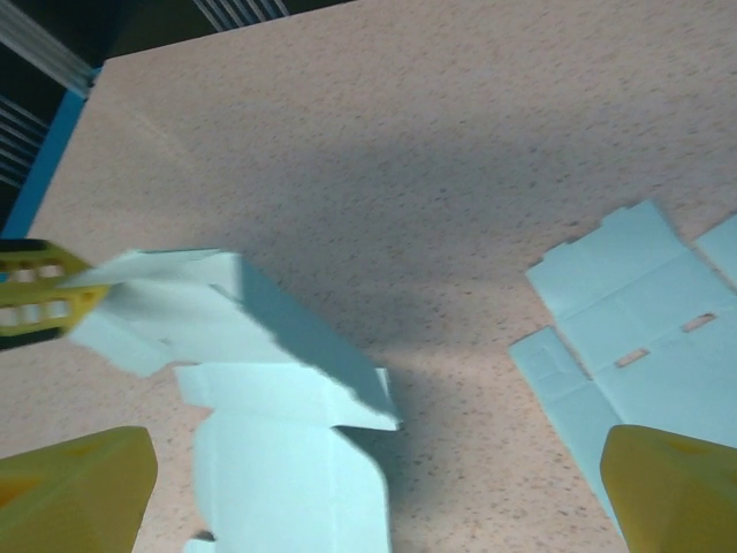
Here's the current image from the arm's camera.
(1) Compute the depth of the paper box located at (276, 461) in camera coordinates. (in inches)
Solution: 12.3
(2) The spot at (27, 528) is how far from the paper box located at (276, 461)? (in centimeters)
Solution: 26.9
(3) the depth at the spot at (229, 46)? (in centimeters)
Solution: 59.1
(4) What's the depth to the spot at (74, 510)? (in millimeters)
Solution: 70
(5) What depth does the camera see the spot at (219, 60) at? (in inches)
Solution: 23.2
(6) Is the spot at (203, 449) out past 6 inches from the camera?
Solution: yes
